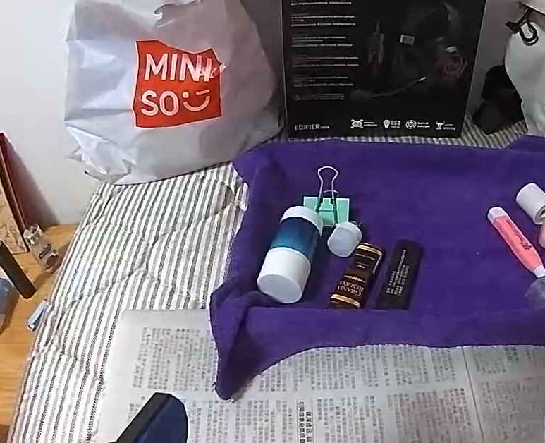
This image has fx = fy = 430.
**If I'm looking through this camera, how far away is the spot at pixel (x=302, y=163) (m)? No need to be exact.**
0.43 metres

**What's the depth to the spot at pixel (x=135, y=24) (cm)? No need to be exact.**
34 centimetres

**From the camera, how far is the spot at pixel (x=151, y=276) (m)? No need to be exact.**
0.38 metres

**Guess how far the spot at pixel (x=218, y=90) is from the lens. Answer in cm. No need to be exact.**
39 centimetres

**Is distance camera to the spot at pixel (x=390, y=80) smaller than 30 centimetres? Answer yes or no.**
no

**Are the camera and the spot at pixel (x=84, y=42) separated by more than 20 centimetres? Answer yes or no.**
yes

